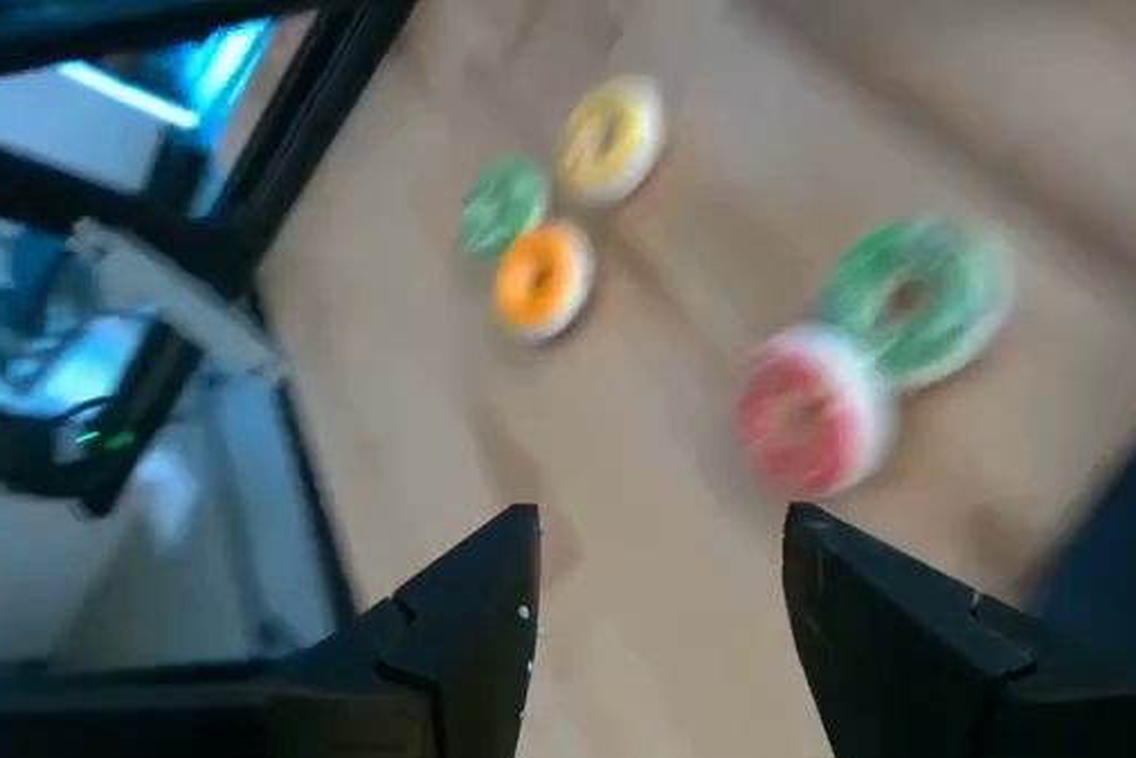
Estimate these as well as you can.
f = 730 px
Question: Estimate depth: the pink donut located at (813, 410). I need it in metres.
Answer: 0.207 metres

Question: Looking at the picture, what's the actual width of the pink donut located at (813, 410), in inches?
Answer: 1.8 inches

